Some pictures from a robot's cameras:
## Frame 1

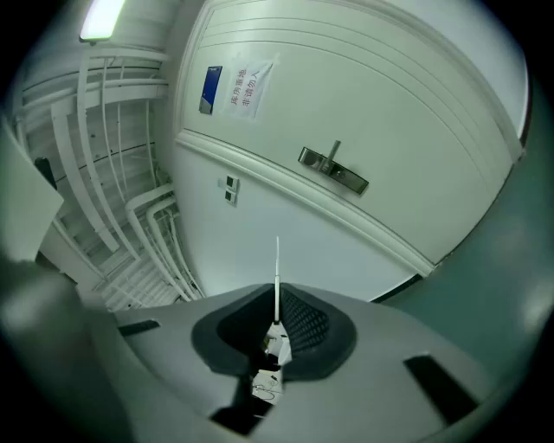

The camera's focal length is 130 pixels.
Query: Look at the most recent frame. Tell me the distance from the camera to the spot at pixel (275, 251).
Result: 93.8 cm
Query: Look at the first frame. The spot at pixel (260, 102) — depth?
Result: 48.0 cm
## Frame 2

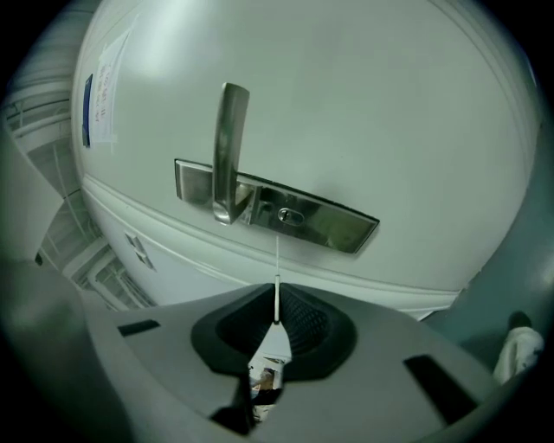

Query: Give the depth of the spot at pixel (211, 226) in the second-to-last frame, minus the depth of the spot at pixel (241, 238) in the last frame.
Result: 88.2 cm
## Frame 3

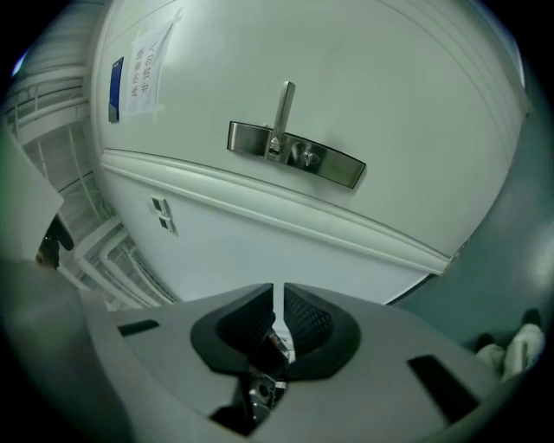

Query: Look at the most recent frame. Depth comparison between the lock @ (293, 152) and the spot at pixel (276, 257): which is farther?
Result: The spot at pixel (276, 257)
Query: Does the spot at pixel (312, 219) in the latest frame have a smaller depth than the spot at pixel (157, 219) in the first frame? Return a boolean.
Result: True
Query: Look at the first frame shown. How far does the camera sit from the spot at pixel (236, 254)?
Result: 116.8 cm
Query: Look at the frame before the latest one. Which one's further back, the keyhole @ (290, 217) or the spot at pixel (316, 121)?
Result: The keyhole @ (290, 217)
